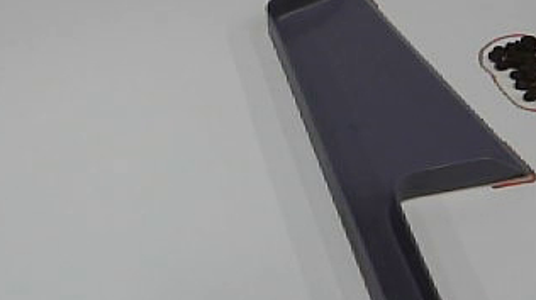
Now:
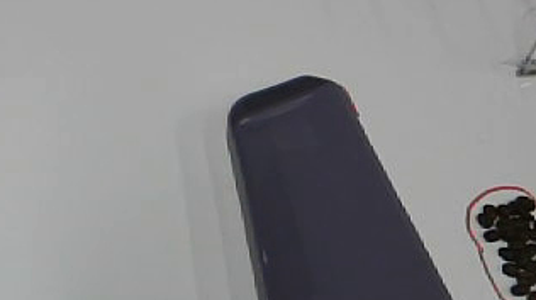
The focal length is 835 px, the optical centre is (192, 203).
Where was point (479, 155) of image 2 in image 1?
[485, 16]
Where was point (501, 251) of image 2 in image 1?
[511, 74]
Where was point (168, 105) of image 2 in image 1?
[218, 16]
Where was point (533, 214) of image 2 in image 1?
out of view
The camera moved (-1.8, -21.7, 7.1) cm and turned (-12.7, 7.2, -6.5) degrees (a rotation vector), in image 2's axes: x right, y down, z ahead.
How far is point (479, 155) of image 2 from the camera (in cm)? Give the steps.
Same point in image 1: (485, 16)
Lens distortion: small
Without the rotation = (485, 16) rotated by (12.7, -7.2, 6.5) degrees = (418, -149)
Disparity in y = -149 - 155 = -304 px
Pixels from centre = -149 - 203 = -352 px
Depth = (focal length · move down - pixels from centre · move ahead) / disparity = (835 · (-21.7) - (-352) · 7.1) / (-304) = (-18119.5 - (-2499.2)) / (-304) = -15620.3 / (-304) = 51.4 cm
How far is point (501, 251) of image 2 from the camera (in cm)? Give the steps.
Same point in image 1: (511, 74)
Lens distortion: small
Without the rotation = (511, 74) rotated by (12.7, -7.2, 6.5) degrees = (433, -83)
Disparity in y = -83 - 251 = -334 px
Pixels from centre = -83 - 203 = -286 px
Depth = (focal length · move down - pixels from centre · move ahead) / disparity = (835 · (-21.7) - (-286) · 7.1) / (-334) = (-18119.5 - (-2030.6)) / (-334) = -16088.9 / (-334) = 48.2 cm
